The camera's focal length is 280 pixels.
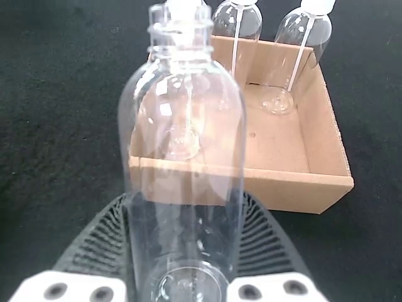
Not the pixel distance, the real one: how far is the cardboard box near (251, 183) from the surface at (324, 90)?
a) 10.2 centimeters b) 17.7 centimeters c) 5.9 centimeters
a
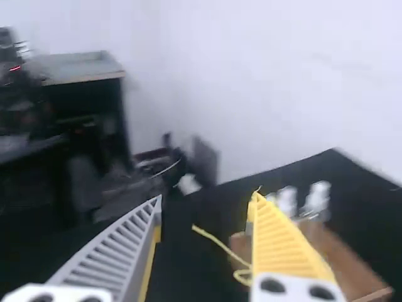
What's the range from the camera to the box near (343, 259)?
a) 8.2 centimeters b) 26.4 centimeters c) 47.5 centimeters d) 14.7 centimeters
c
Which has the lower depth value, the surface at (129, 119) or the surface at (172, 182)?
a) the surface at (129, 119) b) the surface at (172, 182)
b
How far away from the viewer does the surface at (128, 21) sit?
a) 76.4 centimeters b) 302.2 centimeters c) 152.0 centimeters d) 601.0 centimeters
c
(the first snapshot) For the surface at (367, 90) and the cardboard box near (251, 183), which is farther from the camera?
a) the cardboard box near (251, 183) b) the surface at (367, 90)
b
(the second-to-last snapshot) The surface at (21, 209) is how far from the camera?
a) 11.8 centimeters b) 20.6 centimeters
b
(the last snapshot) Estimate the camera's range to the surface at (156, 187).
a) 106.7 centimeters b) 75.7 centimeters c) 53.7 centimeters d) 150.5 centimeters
d
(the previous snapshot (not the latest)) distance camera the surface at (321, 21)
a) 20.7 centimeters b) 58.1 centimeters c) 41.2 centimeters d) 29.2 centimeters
a
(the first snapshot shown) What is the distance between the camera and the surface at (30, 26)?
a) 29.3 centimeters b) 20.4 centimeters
a
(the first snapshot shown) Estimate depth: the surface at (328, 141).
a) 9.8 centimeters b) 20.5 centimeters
b
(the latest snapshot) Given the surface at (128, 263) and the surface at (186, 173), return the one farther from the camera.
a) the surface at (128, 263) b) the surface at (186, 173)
b
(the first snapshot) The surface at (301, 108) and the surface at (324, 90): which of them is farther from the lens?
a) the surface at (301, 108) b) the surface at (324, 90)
a
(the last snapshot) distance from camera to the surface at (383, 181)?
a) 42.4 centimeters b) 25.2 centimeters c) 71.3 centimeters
c
